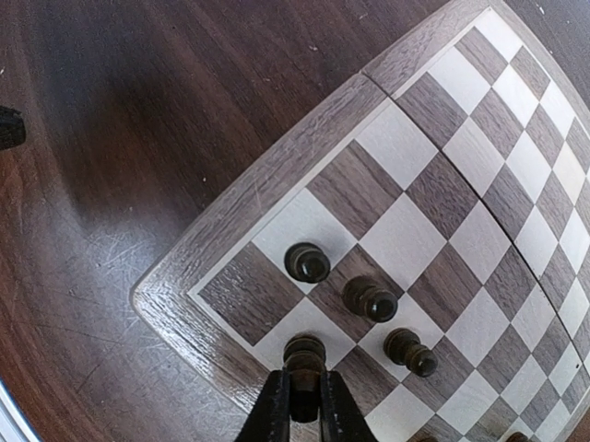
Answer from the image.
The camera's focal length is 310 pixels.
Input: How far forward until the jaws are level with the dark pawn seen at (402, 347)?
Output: 1.9 centimeters
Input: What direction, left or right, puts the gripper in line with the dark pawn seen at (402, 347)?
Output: right
